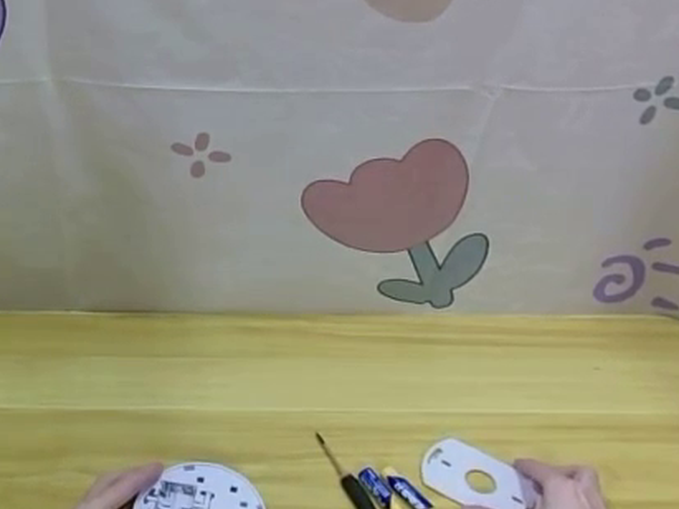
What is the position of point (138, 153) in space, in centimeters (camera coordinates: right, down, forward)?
(-16.6, -9.4, 62.1)

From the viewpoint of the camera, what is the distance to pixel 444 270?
799 millimetres

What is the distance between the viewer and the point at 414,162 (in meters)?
0.695

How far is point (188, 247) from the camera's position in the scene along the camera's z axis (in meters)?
0.710

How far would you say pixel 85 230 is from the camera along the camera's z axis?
67.3 cm

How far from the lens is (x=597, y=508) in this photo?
60.5 cm

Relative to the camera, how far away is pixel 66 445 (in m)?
0.624

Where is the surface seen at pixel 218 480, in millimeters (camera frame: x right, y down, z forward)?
(-93, 191, 587)

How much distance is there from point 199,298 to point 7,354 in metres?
0.200

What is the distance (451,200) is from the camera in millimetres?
734

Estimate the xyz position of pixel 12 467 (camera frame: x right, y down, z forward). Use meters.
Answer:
(-0.264, 0.194, 0.593)

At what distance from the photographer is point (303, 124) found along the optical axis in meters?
0.631

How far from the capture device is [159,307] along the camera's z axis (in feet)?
2.533

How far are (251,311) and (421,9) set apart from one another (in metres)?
0.373
